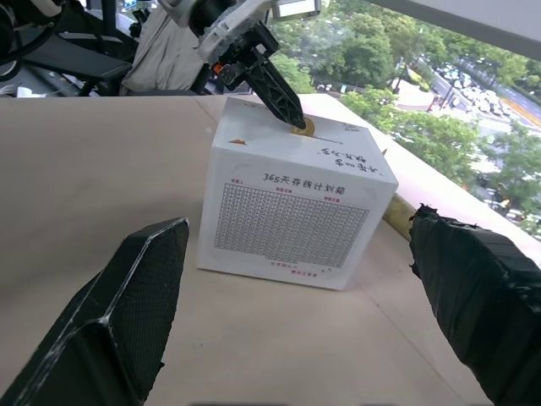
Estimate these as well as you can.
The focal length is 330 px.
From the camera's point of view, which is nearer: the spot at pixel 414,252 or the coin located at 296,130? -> the spot at pixel 414,252
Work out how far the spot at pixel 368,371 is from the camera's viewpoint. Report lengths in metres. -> 0.30m
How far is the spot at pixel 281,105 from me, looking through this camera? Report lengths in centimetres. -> 32cm
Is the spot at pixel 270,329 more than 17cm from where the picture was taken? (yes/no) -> yes
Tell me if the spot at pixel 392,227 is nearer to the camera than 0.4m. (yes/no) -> no
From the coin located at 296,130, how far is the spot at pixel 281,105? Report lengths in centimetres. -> 3cm
